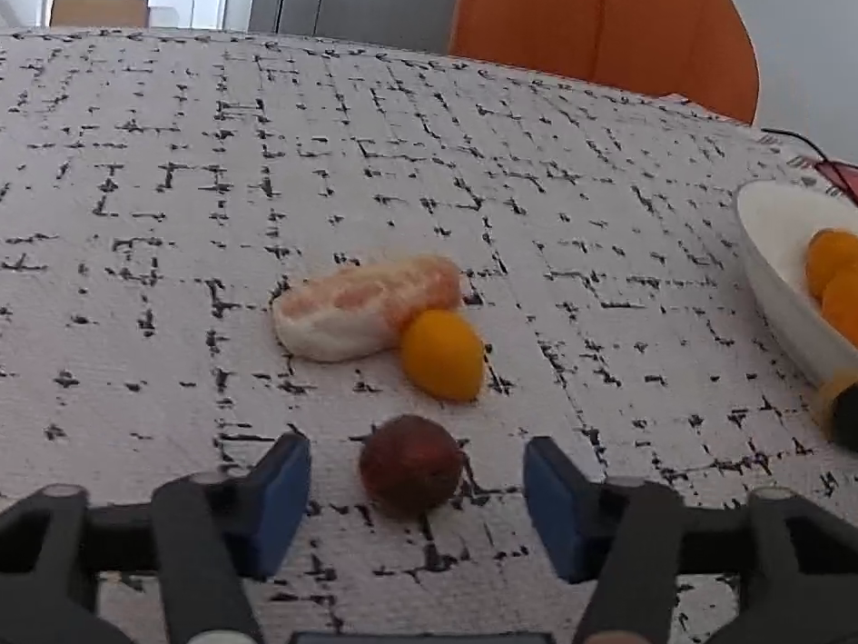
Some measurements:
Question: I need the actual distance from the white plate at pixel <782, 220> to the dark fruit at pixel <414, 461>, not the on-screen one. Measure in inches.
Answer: About 10.6 inches.

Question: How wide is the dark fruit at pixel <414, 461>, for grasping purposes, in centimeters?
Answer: About 2.5 centimeters.

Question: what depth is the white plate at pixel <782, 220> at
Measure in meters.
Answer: About 0.325 meters.

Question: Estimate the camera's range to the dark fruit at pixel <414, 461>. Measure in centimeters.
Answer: About 15.6 centimeters.

